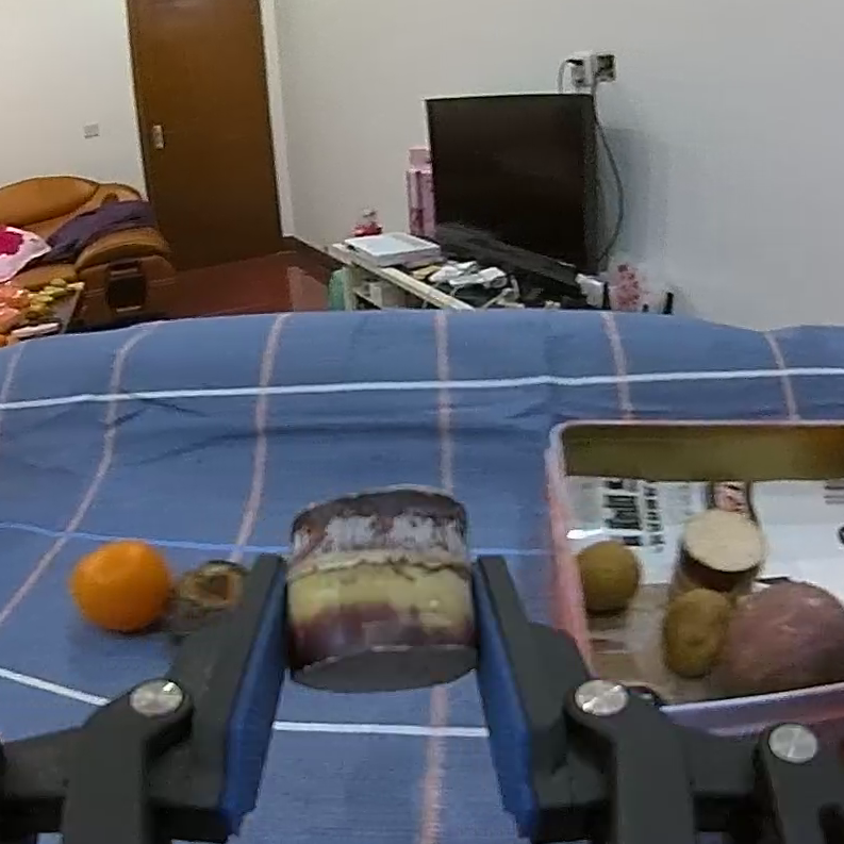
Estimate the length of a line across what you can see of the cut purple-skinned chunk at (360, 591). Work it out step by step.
Real span ≈ 3.0 cm
Edges: (288, 595), (472, 585)
Apparent span = √((472 − 288)² + (595 − 585)²) = 184 px
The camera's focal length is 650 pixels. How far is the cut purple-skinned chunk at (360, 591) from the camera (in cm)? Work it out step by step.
Depth = focal length × real span ÷ apparent span = 650 × 3.0 ÷ 184 = 10.6 cm
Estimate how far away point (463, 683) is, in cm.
20.2
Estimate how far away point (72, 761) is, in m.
0.069
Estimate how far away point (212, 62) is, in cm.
372.8
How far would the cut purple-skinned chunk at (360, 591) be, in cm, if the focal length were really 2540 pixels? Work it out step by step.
Depth = focal length × real span ÷ apparent span = 2540 × 3.0 ÷ 184 = 41.4 cm
